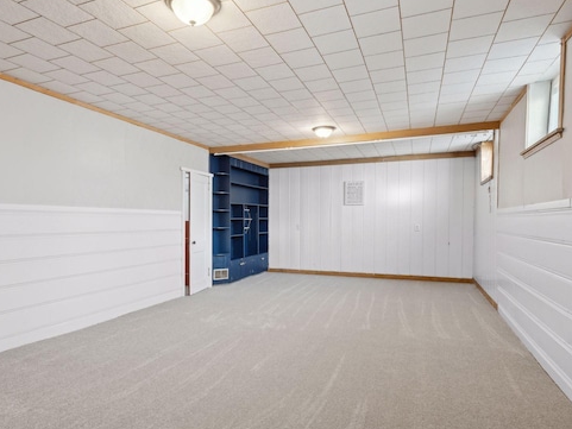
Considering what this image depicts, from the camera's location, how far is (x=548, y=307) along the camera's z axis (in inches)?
118

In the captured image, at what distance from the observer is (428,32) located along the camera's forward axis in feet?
9.09

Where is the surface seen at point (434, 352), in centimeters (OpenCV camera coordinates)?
(142, 132, 343)

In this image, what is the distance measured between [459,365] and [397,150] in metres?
4.89

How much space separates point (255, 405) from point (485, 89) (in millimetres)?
3909

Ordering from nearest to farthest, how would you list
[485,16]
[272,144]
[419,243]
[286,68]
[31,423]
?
1. [31,423]
2. [485,16]
3. [286,68]
4. [272,144]
5. [419,243]

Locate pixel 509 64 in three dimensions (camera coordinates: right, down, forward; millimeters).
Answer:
(2029, -1360, 3368)

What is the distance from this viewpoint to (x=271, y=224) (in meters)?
8.94

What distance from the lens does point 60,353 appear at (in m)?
3.23

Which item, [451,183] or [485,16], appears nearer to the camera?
[485,16]

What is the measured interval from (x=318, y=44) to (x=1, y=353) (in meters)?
3.99

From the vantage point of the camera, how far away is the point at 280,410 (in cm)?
230

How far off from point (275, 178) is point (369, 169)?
2.29m

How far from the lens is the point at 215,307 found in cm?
510

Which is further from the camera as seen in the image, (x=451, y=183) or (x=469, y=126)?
(x=451, y=183)

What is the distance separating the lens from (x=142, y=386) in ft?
8.54

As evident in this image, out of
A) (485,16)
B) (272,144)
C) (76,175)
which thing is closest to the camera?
(485,16)

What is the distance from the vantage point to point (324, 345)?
3.58 metres

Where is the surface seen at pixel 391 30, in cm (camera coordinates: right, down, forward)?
(78, -137, 272)

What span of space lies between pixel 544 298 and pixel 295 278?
16.8ft

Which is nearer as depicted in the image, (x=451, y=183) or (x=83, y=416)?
(x=83, y=416)

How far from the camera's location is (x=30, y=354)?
318 cm

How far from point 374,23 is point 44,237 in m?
3.74
